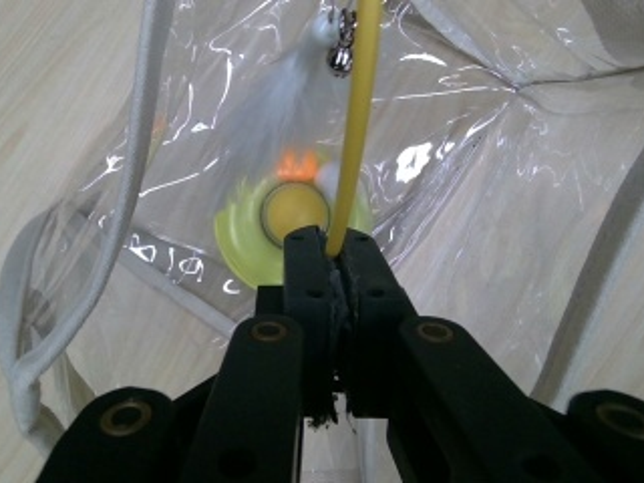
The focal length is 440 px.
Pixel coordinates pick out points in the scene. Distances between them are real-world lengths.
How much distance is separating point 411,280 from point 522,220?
3.34 inches

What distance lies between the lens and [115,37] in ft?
0.923

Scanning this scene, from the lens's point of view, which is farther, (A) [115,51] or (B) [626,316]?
(B) [626,316]

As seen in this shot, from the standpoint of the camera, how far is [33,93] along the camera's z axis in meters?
0.278

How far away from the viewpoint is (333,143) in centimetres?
28.9

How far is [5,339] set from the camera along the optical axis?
12.1cm

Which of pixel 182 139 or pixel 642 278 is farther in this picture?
pixel 642 278

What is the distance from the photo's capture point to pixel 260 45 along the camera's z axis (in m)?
0.285

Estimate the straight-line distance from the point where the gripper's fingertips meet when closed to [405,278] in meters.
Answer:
0.188

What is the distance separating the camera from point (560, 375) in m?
0.130

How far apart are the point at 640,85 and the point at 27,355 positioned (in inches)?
15.05

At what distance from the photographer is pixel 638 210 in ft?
0.367

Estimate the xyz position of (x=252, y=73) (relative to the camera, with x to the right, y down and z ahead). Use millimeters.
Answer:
(-46, -111, 285)

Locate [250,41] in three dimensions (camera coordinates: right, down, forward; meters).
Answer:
(-0.047, -0.132, 0.284)

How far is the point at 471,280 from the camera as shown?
0.972ft

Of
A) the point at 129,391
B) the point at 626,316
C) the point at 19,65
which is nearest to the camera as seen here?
the point at 129,391

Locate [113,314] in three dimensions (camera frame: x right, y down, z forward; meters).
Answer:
(-0.139, 0.049, 0.281)

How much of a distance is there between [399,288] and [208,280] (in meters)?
0.214

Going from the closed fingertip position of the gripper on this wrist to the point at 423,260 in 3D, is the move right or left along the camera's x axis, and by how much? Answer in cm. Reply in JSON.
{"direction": "right", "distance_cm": 6.6}

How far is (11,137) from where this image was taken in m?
0.277

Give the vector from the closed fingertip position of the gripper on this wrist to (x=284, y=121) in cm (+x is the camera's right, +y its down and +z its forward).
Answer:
(-2.6, -8.6, 17.2)

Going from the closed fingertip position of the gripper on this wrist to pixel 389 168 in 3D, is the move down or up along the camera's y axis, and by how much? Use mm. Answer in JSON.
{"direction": "up", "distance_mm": 56}

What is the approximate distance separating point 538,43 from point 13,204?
1.216 feet

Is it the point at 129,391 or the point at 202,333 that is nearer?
the point at 129,391

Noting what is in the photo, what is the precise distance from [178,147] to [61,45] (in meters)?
0.106

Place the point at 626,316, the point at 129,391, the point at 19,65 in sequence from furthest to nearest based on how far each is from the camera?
the point at 626,316 > the point at 19,65 > the point at 129,391

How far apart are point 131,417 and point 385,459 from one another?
27.1 centimetres
